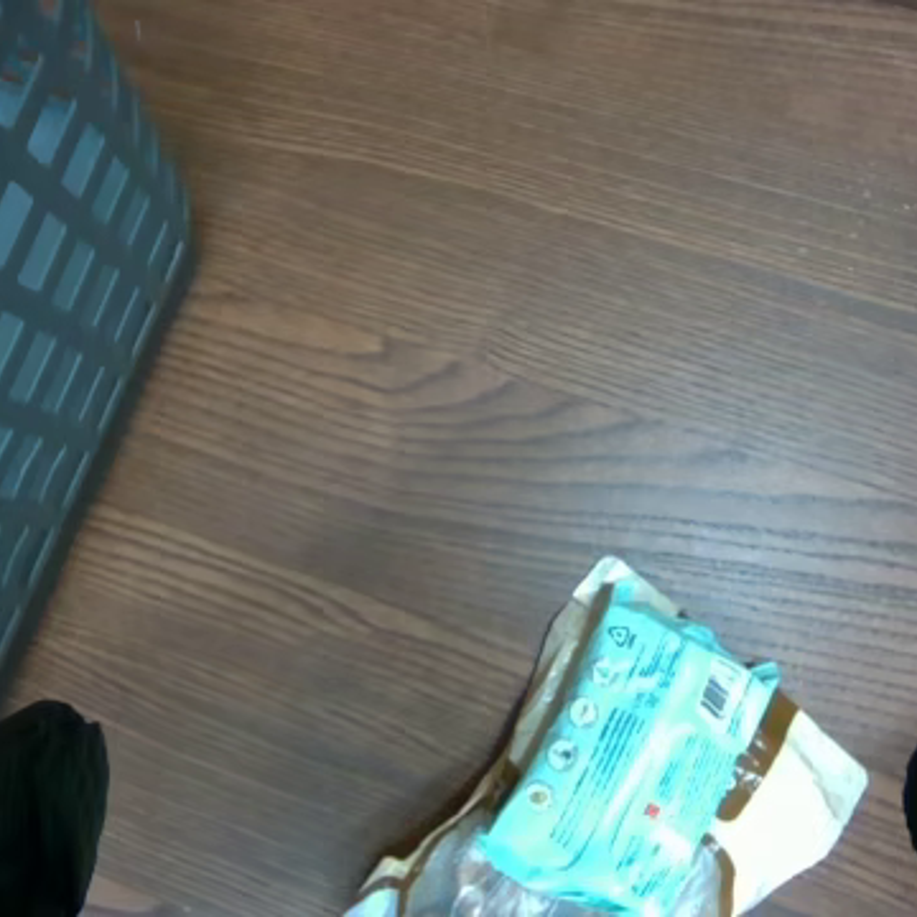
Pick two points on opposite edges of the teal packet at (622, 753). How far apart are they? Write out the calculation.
Real span: about 7.6 cm
Endpoints: (551, 718), (720, 802)
Span in pixels = sqrt((720 - 551)^2 + (802 - 718)^2) = 189 px
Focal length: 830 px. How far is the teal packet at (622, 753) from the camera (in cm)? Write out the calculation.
Distance = focal length * real span / span in pixels = 830 * 7.6 / 189 = 33.4 cm
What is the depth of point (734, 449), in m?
0.400
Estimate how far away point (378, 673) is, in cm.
39.1
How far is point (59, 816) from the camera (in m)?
0.090
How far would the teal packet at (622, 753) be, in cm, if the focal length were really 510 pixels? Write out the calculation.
Distance = focal length * real span / span in pixels = 510 * 7.6 / 189 = 20.5 cm
